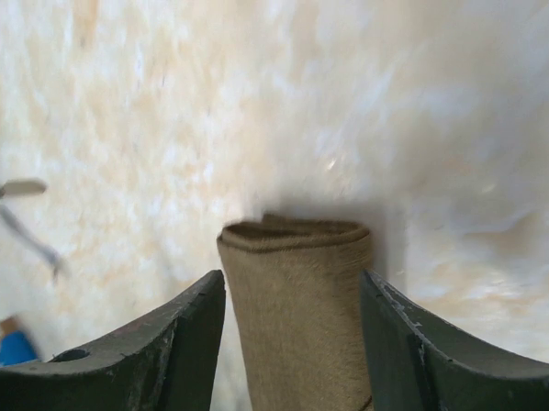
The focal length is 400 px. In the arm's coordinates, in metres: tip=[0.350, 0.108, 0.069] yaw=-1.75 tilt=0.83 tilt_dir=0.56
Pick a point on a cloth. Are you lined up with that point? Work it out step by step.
Cloth: at (295, 261)
Spot straight below the gripper: (338, 251)
Error right in the picture ~ -0.020 m
Error up in the picture ~ -0.008 m
Picture right, in the arm's axes = (cos(yaw), sin(yaw)) = (cos(-1.75), sin(-1.75)) = (-0.178, -0.984)
Picture up, in the arm's axes = (-sin(yaw), cos(yaw)) = (0.984, -0.178)
Move = error right * picture right + error up * picture up = -0.020 * (-0.178, -0.984) + (-0.008) * (0.984, -0.178) = (-0.004, 0.021) m
New position = tip + move = (0.350, 0.108) + (-0.004, 0.021) = (0.346, 0.129) m
Length of the move = sqrt((-0.004)**2 + 0.021**2) = 0.021 m
Lined up (within 0.02 m)? 0.021 >= 0.02, so no
